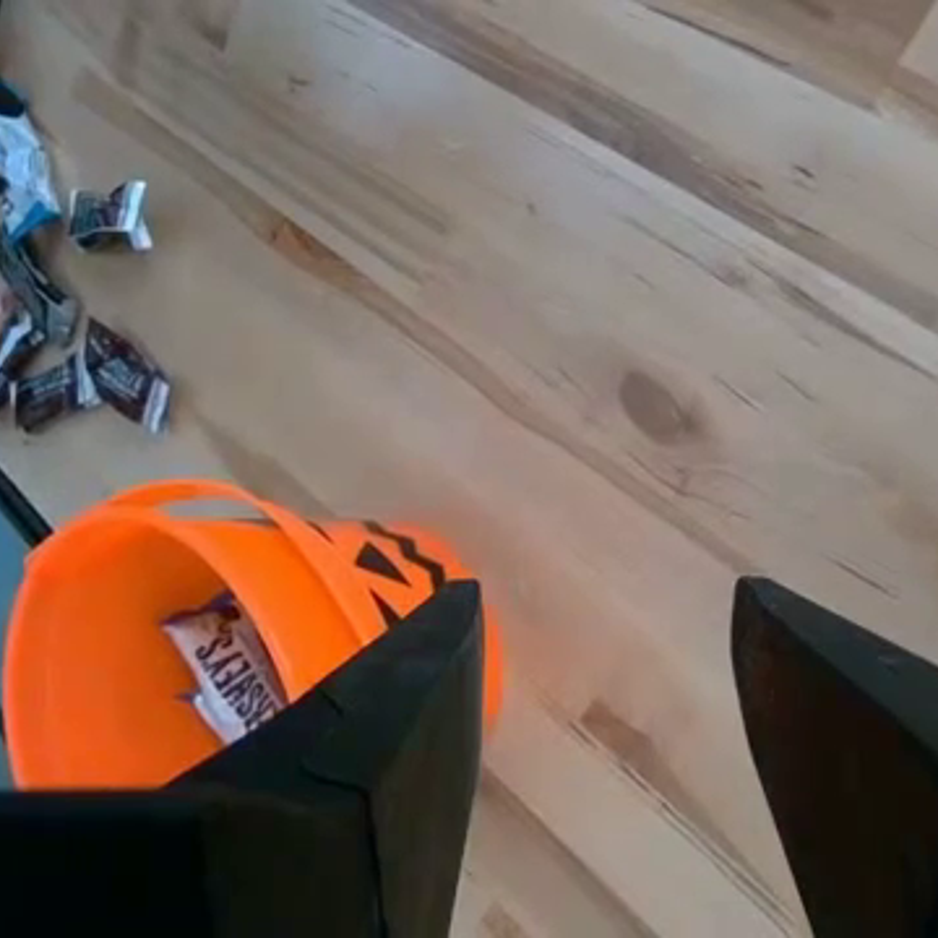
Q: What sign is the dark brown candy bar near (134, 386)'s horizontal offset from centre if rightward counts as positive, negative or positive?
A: Negative.
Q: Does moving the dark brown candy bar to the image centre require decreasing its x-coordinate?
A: No.
